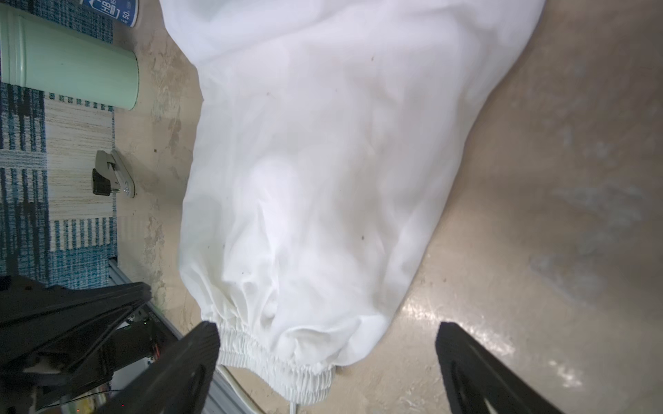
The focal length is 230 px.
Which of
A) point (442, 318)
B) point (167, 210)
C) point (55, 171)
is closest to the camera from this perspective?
point (442, 318)

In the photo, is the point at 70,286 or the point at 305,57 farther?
the point at 70,286

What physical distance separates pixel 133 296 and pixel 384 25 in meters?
0.264

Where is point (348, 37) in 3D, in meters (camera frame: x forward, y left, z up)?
(0.171, -0.015, 0.116)

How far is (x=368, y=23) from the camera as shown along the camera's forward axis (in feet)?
0.549

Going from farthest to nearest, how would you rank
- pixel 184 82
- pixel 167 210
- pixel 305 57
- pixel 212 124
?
pixel 167 210
pixel 184 82
pixel 212 124
pixel 305 57

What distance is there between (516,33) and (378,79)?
0.076 meters

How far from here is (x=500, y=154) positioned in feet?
0.452

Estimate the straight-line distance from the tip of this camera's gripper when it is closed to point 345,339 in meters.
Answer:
0.097

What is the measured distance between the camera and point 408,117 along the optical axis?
15.0 centimetres

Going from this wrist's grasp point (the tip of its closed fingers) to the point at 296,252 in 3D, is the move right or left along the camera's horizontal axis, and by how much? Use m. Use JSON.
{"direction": "left", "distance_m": 0.023}

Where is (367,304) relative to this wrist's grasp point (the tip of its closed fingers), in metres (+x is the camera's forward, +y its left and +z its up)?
(0.061, -0.025, -0.011)

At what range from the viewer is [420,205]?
0.513 ft

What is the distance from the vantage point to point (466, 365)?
7.9 cm

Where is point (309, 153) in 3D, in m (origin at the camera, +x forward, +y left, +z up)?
(0.160, 0.013, 0.034)

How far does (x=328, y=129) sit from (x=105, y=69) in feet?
1.639

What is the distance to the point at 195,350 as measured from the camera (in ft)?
0.266

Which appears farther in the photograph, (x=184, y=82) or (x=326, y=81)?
(x=184, y=82)

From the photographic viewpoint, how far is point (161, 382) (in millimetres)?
66

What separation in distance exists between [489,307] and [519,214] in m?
0.057

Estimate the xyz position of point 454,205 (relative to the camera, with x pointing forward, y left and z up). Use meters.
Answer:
(0.153, -0.083, 0.000)

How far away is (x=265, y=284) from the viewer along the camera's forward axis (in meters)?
0.206

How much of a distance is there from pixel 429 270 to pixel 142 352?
1.723 ft

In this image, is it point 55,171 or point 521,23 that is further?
point 55,171

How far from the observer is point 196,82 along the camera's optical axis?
326mm

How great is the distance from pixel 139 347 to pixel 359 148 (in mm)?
524

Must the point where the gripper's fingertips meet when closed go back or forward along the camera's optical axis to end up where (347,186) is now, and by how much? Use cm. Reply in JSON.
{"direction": "forward", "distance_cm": 5.8}
